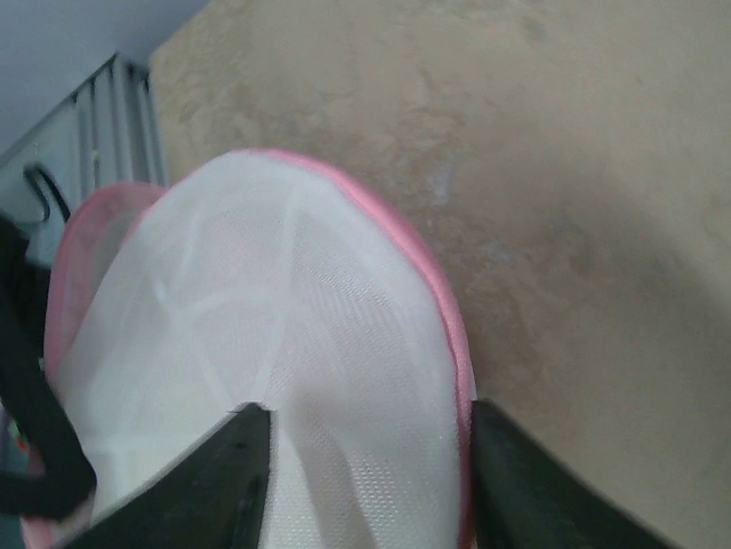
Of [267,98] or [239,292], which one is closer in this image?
[239,292]

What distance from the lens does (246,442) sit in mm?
75

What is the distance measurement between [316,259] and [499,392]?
11.2 centimetres

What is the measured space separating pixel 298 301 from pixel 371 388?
3.6cm

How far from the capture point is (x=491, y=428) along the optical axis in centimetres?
7.8

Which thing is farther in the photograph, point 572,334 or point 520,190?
point 520,190

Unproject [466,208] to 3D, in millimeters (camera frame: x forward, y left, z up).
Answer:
(231, -52, 33)

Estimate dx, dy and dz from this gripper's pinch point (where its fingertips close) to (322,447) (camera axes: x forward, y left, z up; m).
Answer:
(0.023, 0.012, -0.013)

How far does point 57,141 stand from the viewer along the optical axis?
1.581 ft

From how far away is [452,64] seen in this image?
0.871 ft

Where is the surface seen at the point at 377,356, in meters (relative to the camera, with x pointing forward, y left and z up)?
(0.115, -0.003, -0.021)

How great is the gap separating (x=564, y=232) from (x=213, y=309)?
0.156 meters

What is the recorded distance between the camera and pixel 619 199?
198mm

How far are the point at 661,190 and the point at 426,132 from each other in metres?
0.123

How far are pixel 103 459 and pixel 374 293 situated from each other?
114 millimetres

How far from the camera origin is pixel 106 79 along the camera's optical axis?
1.563 feet

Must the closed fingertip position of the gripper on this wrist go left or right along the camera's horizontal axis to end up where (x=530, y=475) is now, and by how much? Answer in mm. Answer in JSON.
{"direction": "right", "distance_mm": 23}

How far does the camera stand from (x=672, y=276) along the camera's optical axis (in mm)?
179

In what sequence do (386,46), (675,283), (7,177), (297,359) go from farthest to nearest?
(7,177), (386,46), (675,283), (297,359)

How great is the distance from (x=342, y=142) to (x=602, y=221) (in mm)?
162

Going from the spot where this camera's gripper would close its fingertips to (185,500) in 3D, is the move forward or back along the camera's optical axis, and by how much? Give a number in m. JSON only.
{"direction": "back", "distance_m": 0.038}

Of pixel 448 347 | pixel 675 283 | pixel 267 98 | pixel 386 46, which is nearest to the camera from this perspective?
pixel 448 347

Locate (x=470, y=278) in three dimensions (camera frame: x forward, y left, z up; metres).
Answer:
(0.219, -0.051, -0.003)

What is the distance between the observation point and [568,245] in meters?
0.202

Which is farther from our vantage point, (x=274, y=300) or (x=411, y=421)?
(x=274, y=300)

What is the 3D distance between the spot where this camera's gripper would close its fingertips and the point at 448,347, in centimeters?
2.6

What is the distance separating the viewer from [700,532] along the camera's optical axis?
15.2 cm
